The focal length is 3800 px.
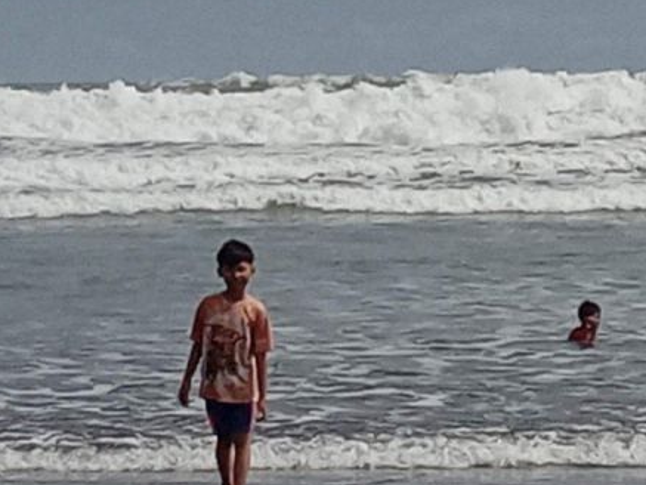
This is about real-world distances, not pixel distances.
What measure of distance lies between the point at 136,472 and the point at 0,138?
105 ft

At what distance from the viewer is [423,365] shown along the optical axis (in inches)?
921

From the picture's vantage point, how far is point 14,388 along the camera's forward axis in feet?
73.8

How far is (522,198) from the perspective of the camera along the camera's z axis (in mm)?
40164

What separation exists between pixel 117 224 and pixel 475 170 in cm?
740

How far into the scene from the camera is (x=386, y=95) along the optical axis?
53.7m

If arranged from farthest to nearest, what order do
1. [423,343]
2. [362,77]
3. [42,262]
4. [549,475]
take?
[362,77], [42,262], [423,343], [549,475]

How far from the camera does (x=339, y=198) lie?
40592mm

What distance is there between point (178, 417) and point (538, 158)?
2478 centimetres

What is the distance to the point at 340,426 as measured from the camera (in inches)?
803

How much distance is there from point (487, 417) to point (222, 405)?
4.51 meters

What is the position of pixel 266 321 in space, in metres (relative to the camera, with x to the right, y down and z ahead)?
(-0.24, 0.34, 16.51)

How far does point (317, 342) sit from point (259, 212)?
15216 millimetres

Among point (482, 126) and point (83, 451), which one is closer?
point (83, 451)

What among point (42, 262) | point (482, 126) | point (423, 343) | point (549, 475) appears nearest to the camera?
point (549, 475)

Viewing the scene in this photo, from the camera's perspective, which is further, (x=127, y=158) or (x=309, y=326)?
(x=127, y=158)

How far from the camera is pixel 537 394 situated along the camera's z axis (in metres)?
21.9

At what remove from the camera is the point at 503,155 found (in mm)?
46034

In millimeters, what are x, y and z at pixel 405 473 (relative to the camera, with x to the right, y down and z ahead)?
(407, 1138, 18709)

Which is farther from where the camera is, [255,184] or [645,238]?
[255,184]

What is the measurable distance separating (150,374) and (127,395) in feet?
3.70

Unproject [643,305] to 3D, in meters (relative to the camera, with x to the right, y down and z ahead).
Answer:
(2.30, 0.45, 27.29)

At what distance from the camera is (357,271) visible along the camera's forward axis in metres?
30.6
